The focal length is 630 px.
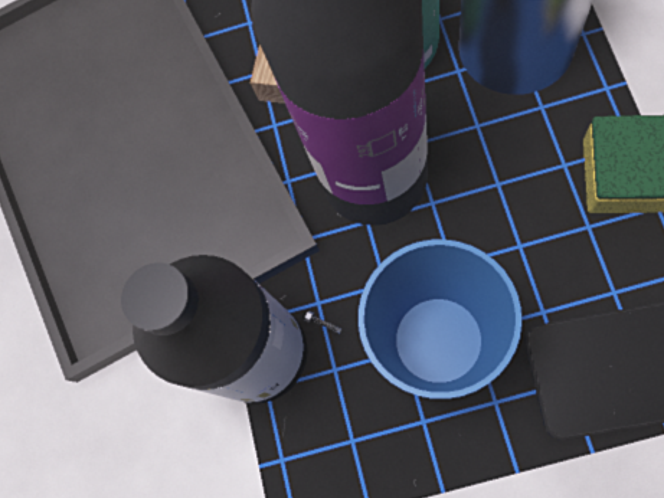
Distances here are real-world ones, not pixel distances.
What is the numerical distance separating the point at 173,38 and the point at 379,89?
11.40 inches

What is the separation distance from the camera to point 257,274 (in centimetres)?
43.5

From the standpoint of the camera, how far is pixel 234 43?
1.683 ft

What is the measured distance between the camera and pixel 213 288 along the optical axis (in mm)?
303

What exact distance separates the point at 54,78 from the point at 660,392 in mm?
502

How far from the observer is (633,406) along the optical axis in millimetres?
376

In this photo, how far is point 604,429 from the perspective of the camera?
37.5 centimetres

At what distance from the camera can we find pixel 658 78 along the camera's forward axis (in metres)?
0.448

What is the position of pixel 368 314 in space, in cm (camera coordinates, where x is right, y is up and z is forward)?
(2.0, -3.7, 35.4)

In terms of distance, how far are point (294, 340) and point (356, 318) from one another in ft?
0.186

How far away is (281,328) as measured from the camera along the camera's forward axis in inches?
14.11

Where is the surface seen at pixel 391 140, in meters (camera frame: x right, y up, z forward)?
(0.031, 0.057, 0.337)

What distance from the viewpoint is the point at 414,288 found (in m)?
0.398

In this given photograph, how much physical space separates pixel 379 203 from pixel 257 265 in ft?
0.312

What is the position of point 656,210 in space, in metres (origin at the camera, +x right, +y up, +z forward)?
(0.215, 0.025, 0.414)

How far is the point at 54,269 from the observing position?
1.554 feet
